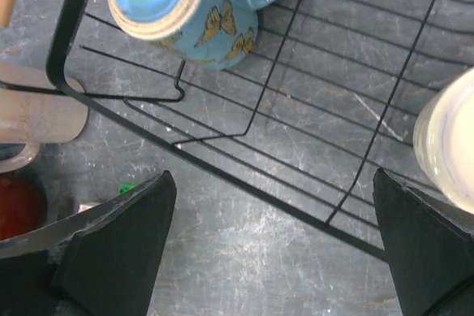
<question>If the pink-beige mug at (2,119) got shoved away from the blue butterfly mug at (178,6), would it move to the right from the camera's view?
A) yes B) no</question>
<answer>B</answer>
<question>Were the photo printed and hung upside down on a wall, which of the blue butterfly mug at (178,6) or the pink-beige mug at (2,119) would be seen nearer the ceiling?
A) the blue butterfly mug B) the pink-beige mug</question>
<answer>B</answer>
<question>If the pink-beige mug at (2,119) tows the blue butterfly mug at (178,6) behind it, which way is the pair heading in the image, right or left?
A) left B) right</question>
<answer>A</answer>
